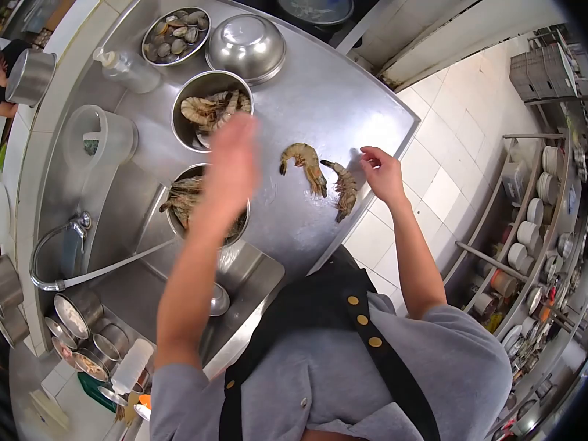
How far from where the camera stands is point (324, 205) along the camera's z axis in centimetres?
50.6

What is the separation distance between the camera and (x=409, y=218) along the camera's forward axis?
383mm

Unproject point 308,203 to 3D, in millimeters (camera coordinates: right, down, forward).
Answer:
(32, -37, 504)

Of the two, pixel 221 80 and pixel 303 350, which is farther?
pixel 221 80

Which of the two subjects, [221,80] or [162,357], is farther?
[221,80]

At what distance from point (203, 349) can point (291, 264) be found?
519mm

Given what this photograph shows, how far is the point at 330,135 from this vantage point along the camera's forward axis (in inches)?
18.79

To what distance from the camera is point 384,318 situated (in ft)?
0.939

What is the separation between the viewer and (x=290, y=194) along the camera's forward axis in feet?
1.627

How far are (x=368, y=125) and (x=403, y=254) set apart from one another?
0.296 meters

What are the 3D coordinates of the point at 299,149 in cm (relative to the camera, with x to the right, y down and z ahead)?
(1.3, -14.9, 46.2)

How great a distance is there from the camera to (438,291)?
0.356 m

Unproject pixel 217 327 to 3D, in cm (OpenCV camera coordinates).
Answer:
(-30.7, 44.2, 82.1)

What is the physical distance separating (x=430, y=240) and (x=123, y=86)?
1.931 metres

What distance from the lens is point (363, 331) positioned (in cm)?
23.8

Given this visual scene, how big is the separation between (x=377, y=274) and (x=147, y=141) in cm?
141.9

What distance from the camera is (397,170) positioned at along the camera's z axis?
1.281 ft

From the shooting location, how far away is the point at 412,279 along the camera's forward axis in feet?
1.233

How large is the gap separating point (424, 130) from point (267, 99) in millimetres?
1338

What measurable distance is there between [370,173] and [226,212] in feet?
0.941
